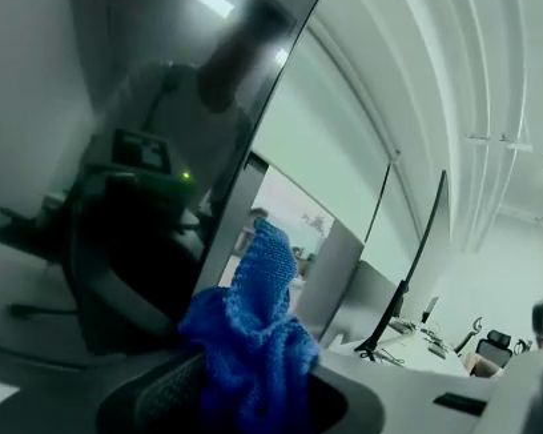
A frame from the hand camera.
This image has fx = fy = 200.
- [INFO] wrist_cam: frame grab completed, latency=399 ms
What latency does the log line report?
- The log line reports a latency of 399 ms.
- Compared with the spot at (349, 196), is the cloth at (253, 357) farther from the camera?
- nope
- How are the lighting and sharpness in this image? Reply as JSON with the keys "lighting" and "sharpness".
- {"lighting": "bright on the right, dark on the left", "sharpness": "somewhat soft"}
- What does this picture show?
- It shows a blue knitted-looking cloth held by a gripper beside a shiny dark panel in a white room with desks.
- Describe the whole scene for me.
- A gripper with dark fingertips holds a bunched-up blue cloth in front of a large, glossy dark surface that shows a dim reflection. Behind it is a pale office-like room with white desks, thin screens seen from the side, and a black chair. White pipes or beams run along the ceiling.
